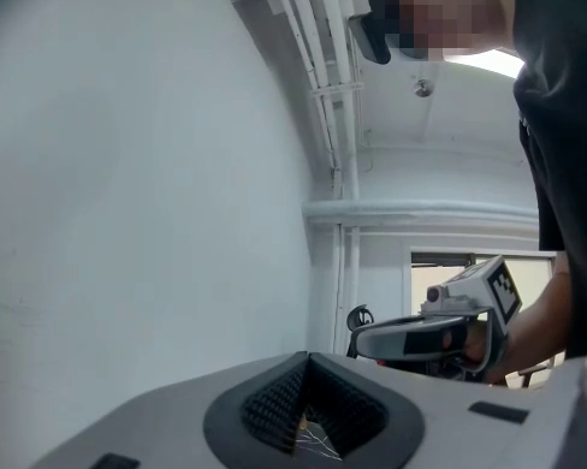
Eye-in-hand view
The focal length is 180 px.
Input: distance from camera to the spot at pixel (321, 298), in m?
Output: Approx. 2.005m.
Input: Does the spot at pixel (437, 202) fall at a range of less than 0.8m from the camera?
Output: No.
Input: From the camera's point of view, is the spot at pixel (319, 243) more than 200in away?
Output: No.
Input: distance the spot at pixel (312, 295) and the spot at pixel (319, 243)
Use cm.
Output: Approx. 64.0cm.
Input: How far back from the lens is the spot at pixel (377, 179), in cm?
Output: Approx. 207.5cm.
